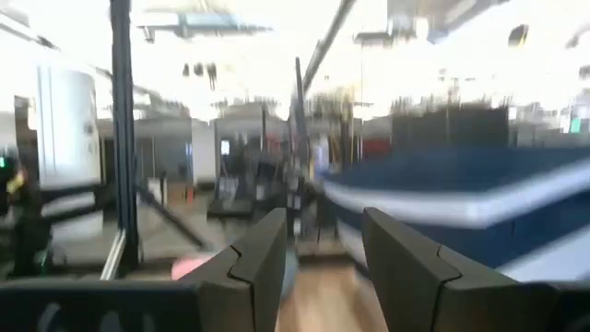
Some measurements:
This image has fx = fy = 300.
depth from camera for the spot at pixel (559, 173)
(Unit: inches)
Approx. 13.1 in.

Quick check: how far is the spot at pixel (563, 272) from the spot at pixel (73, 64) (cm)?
Approx. 411.6 cm.

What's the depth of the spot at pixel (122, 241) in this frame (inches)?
Approx. 27.8 in.

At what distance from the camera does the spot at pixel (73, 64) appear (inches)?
Approx. 125.5 in.

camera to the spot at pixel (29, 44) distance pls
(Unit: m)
Approx. 2.945 m.

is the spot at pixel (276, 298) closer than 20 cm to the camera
Yes.

